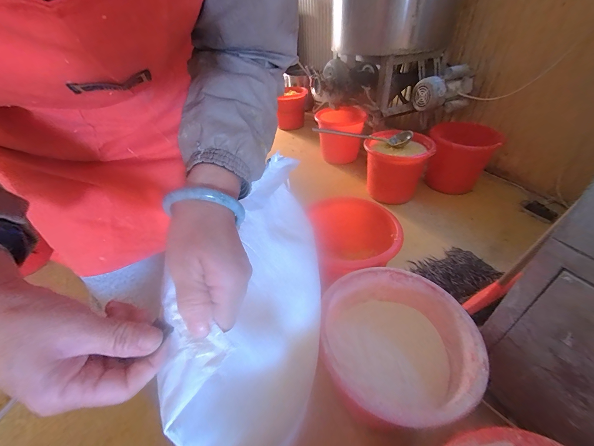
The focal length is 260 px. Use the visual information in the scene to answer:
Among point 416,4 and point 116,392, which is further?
point 416,4

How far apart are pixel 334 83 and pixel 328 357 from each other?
135.9 cm

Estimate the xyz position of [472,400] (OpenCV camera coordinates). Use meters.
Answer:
(0.305, 0.308, 0.447)

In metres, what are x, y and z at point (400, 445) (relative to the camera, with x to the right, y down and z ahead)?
(0.251, 0.540, 0.626)

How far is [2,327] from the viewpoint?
0.488ft

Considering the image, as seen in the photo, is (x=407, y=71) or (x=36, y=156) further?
(x=407, y=71)

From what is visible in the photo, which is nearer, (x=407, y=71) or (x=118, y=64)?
(x=118, y=64)

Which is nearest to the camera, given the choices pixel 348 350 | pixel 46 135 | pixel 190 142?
pixel 190 142

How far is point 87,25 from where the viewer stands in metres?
0.144

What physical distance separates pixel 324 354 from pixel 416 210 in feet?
3.245

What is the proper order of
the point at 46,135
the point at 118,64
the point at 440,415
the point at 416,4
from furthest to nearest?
the point at 416,4, the point at 440,415, the point at 46,135, the point at 118,64

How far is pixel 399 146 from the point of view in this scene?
1.234 metres

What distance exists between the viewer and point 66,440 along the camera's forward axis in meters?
0.662

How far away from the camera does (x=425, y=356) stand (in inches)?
24.17

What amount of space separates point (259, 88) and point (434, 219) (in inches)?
47.58

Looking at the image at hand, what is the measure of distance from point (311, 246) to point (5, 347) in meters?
0.340

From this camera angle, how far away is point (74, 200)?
1.223ft

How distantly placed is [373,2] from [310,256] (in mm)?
1399

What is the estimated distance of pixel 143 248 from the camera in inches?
17.15

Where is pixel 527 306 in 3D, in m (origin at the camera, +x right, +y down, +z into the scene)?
(0.430, 0.156, 0.482)

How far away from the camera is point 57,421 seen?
68.9cm

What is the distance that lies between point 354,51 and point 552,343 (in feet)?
4.641

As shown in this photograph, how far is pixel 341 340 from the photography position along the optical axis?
2.223 ft
